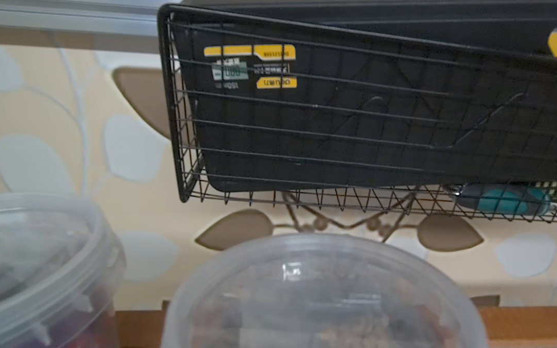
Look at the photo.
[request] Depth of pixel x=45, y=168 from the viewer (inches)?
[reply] Its depth is about 14.6 inches.
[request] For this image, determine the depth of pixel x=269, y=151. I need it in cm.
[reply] I'd say 18.0 centimetres.
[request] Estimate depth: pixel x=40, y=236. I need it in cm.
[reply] The depth is 11.1 centimetres.
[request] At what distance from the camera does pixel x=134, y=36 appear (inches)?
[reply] Roughly 12.9 inches.
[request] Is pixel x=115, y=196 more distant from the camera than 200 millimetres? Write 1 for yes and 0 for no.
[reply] 1
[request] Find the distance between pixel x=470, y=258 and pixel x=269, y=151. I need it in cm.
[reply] It comes to 34.4 centimetres.
